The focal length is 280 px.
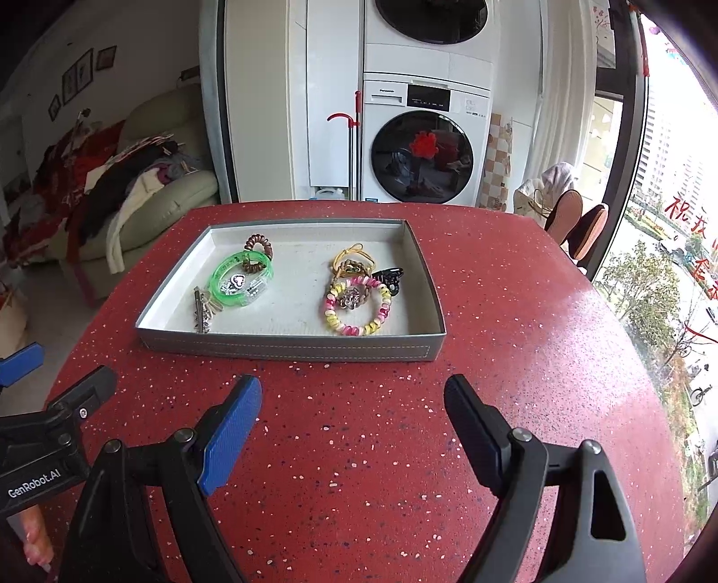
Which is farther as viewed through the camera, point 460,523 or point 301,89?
point 301,89

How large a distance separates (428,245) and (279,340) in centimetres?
26.6

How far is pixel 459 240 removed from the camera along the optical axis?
0.400 meters

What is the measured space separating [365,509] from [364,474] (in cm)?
2.6

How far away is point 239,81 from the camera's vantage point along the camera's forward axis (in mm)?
722

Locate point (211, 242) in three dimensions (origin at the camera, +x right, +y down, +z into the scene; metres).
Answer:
(-0.209, -0.095, 0.368)

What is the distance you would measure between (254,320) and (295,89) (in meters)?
1.053

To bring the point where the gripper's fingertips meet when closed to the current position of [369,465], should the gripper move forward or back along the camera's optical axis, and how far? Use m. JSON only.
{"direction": "forward", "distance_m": 0.039}

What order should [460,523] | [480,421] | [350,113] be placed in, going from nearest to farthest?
1. [480,421]
2. [460,523]
3. [350,113]

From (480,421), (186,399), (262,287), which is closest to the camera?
(480,421)

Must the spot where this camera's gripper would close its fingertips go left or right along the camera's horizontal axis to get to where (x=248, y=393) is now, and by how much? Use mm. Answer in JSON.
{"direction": "left", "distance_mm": 42}

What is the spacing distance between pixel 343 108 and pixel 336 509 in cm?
137.9

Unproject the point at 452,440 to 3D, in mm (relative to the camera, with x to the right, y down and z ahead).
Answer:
(75, 101, 179)

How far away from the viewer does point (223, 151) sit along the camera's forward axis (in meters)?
0.935

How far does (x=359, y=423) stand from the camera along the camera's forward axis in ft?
0.632

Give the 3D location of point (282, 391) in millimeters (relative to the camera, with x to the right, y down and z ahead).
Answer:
(-56, 69, 212)

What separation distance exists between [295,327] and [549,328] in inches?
11.15

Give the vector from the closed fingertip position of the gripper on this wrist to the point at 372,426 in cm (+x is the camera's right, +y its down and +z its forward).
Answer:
(1.5, 5.3, 6.2)

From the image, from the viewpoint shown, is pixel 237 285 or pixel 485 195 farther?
pixel 485 195

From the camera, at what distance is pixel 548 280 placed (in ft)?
1.081

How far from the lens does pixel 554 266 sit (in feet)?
1.170

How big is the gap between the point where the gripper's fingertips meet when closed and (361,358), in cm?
9.9

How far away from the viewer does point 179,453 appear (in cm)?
6.0

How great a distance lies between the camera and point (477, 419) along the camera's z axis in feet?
0.259

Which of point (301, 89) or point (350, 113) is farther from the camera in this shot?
point (350, 113)

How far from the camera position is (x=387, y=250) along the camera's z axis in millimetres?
365

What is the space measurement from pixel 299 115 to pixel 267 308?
1.087 meters
